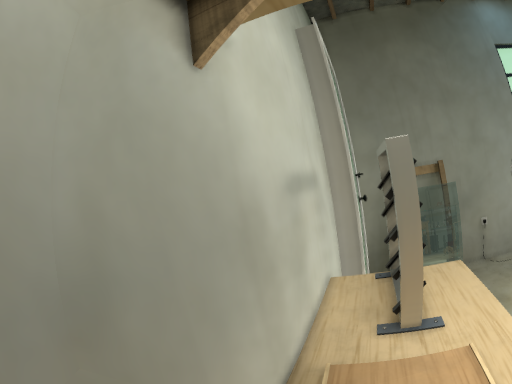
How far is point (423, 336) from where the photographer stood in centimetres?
41.3

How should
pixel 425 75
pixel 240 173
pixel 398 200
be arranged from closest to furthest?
pixel 240 173 → pixel 398 200 → pixel 425 75

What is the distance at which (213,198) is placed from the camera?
0.298 meters

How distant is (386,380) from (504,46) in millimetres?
3769

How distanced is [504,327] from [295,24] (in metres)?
1.610

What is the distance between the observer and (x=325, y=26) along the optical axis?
2.639 meters

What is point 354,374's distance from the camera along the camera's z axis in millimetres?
366

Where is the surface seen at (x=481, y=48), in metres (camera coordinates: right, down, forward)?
(2.625, -1.670, 1.895)

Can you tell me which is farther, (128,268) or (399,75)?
(399,75)

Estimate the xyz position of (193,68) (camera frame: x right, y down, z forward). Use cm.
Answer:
(-7.8, -15.4, 29.4)

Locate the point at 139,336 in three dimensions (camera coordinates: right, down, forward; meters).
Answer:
(-0.090, 0.112, 0.167)

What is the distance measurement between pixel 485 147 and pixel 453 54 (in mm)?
1107

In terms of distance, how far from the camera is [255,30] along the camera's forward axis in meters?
0.556

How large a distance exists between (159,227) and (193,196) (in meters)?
0.060

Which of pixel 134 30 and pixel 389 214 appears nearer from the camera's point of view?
pixel 134 30

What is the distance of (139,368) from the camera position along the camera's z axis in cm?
15.6

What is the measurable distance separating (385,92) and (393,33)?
77.2cm

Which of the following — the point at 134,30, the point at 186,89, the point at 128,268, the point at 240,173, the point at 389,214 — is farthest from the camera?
the point at 389,214

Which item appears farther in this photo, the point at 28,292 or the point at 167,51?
the point at 167,51

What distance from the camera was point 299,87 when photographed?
928 mm

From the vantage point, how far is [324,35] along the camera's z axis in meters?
2.660

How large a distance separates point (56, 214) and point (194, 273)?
148 millimetres

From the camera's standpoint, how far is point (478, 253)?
214.6 cm
